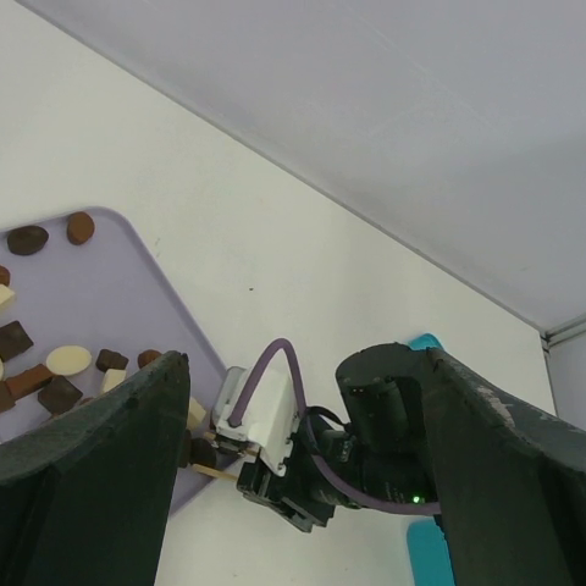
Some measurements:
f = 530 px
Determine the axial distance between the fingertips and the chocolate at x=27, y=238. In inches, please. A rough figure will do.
11 in
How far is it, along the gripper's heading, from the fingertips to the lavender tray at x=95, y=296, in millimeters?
252 mm
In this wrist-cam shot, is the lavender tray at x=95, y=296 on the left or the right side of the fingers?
Left
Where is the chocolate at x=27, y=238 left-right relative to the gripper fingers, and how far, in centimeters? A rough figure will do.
Left: 26 cm
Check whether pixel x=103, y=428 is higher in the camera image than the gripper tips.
No
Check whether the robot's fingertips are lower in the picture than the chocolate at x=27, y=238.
Yes
